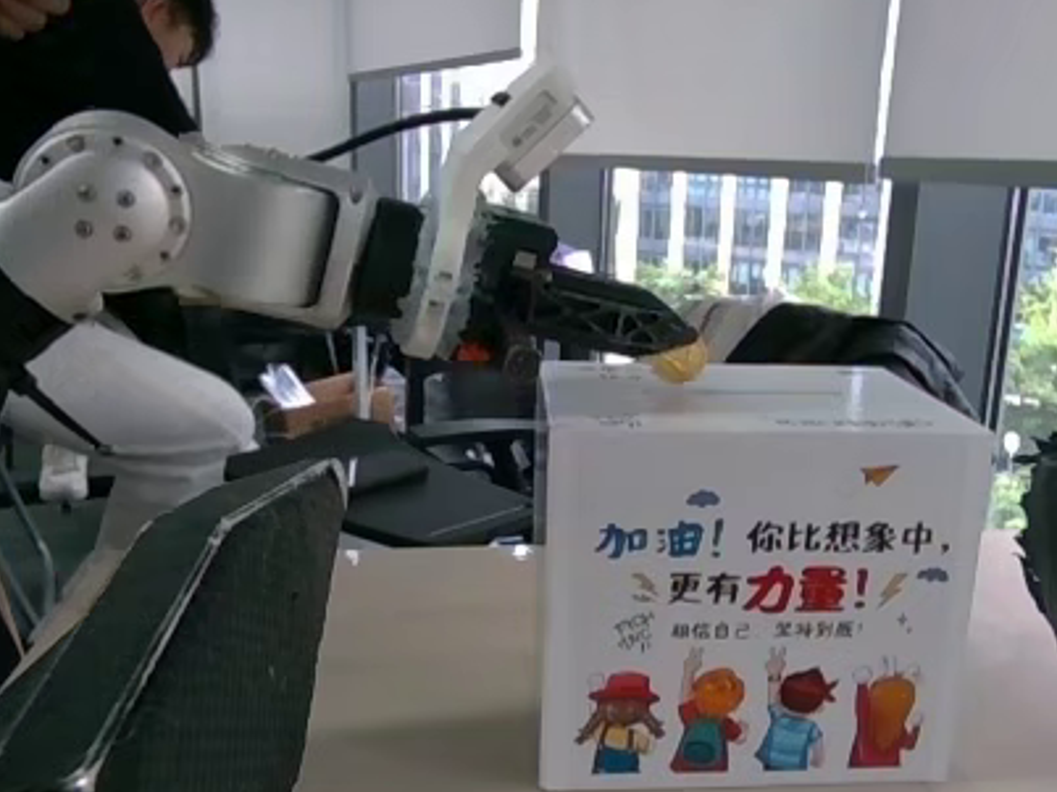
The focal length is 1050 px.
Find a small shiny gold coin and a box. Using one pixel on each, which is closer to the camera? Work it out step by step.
Small shiny gold coin: at (679, 364), depth ≈ 42.1 cm
Box: at (761, 532), depth ≈ 37.4 cm
Depths: 37.4 < 42.1
Answer: box
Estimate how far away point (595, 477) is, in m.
0.365
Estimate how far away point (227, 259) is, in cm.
35.2
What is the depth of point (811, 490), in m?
0.373
